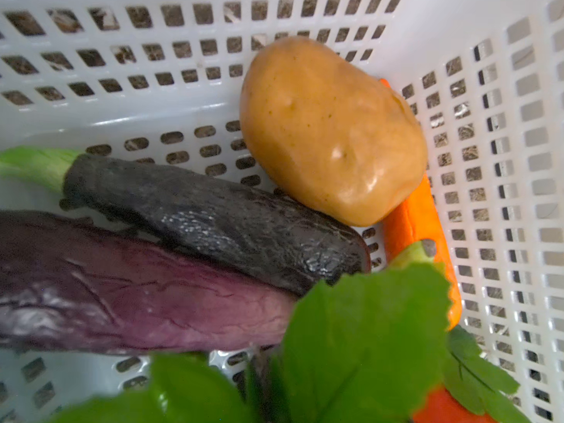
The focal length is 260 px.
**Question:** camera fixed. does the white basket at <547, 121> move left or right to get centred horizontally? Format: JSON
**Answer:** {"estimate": "left"}

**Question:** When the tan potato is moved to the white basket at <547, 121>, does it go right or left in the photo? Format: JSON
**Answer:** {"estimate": "right"}

